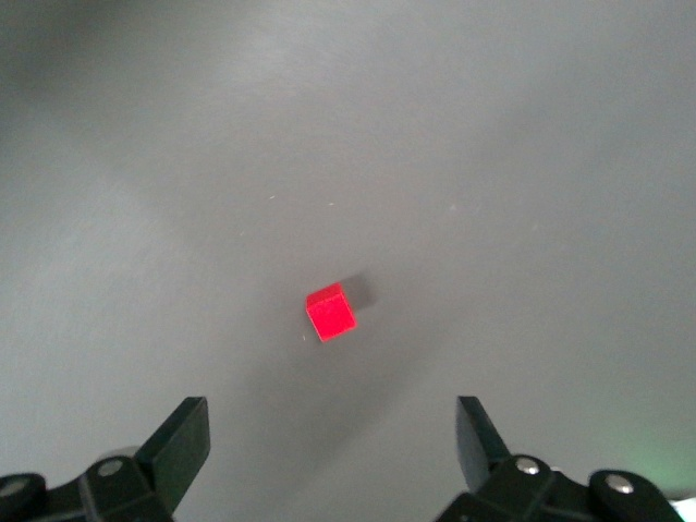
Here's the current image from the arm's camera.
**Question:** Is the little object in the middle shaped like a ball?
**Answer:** No, it's a cube.

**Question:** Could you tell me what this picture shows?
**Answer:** A small red cube sits on a plain grey surface, with two black gripper fingers at the bottom edge of the view.

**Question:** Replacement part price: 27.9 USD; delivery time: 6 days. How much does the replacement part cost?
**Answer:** 27.9 USD.

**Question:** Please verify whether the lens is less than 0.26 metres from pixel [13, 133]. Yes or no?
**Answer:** no

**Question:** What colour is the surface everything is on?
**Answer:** Grey.

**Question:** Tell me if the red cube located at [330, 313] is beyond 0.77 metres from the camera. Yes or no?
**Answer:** no

